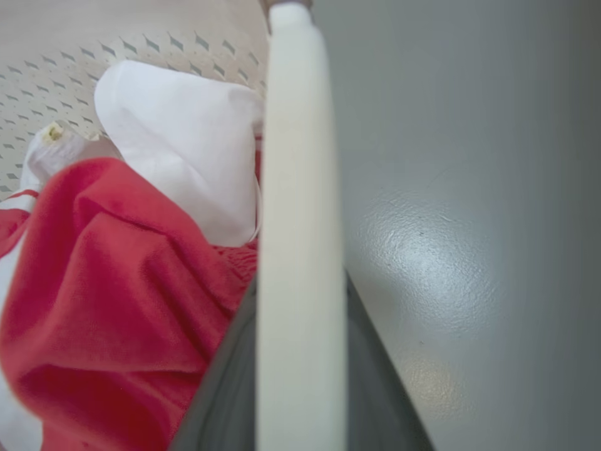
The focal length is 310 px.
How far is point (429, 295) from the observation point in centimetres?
29.9

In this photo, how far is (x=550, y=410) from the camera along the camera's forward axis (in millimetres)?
263

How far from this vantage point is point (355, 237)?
31.6 cm

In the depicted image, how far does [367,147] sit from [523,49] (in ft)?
0.613

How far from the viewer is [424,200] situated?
1.022 feet

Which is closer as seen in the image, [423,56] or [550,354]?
[550,354]

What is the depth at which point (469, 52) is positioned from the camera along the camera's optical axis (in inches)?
12.69

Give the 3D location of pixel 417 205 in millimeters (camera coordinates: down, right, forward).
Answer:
(-20, 118, 312)

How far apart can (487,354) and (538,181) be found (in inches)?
6.62

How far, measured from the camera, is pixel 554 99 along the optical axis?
0.299 meters

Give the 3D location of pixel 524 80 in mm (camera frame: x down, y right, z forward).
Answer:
(-146, 226, 308)

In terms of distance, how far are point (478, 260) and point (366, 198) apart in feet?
0.393

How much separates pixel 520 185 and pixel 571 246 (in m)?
0.069

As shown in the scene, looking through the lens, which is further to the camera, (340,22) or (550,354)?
(340,22)

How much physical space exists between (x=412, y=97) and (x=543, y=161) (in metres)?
0.139

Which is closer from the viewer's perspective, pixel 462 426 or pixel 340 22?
pixel 462 426

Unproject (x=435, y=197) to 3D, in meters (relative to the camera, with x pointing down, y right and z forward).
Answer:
(-0.028, 0.135, 0.310)

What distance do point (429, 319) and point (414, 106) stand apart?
0.217 meters

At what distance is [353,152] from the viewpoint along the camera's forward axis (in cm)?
33.0

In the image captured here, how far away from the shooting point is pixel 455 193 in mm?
307

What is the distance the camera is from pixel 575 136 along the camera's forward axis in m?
0.290
